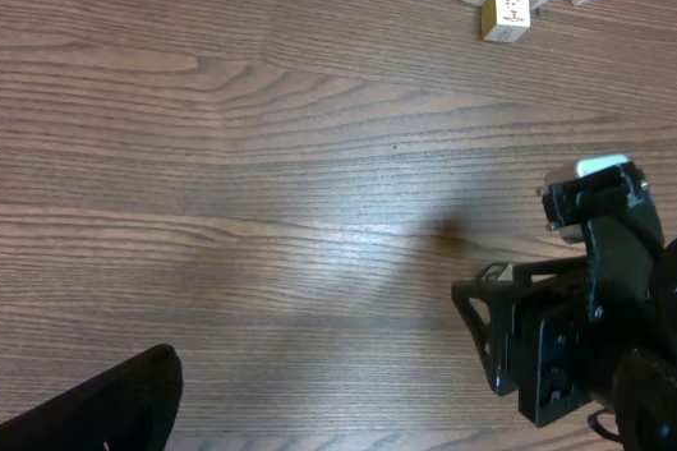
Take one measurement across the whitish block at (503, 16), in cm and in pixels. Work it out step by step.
Real size ≈ 3.9 cm
Opposite edges: (482, 16), (529, 16)
Size in pixels = 529 - 482 = 47 px
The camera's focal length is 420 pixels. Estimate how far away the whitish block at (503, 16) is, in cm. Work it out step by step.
Depth = focal length · real size / size in pixels = 420 · 3.9 / 47 = 34.9 cm
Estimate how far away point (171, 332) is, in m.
0.30
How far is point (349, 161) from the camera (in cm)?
33.5
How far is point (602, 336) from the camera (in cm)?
19.7
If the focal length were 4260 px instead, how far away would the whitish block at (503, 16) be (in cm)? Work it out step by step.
Depth = focal length · real size / size in pixels = 4260 · 3.9 / 47 = 353.5 cm
